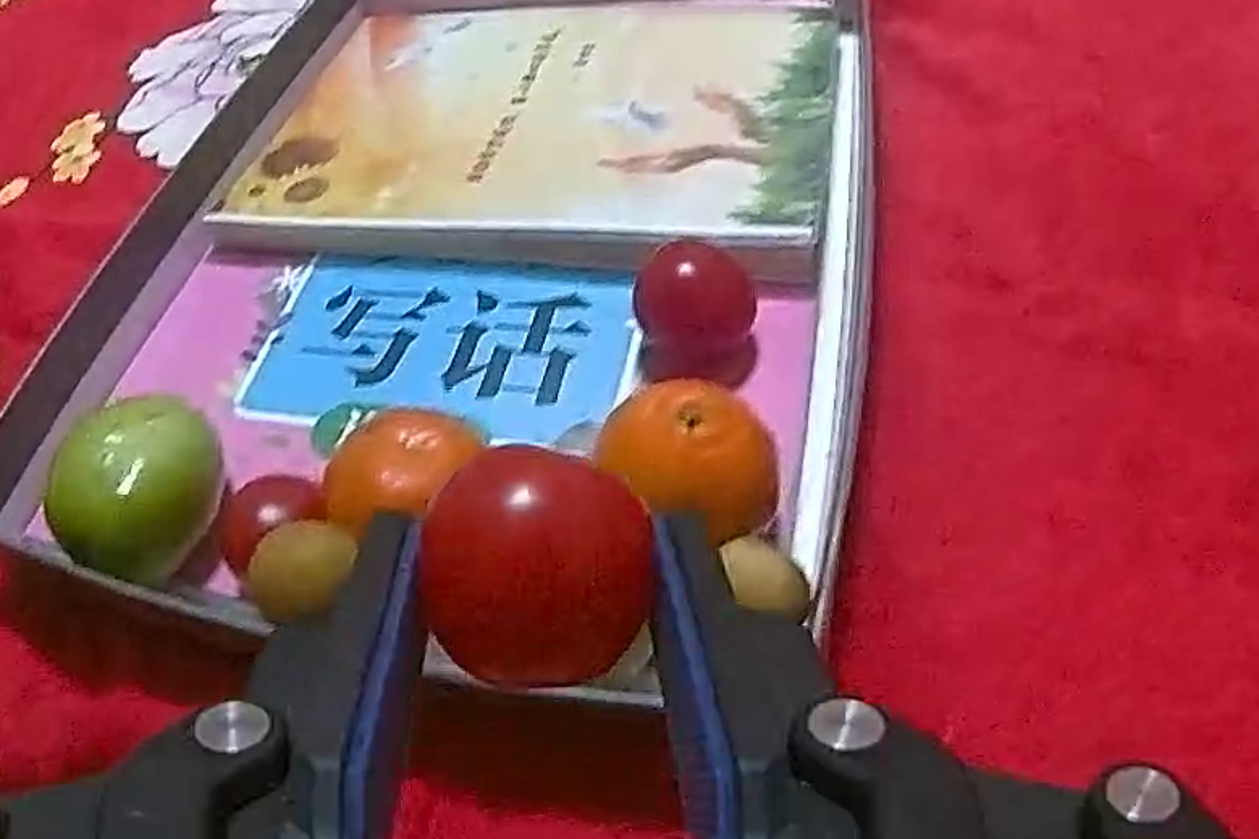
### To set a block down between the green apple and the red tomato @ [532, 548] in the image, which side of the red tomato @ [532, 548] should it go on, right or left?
Left

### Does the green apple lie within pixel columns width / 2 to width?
No

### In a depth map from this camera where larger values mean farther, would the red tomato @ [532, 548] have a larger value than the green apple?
No

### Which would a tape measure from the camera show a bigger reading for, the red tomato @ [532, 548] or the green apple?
The green apple

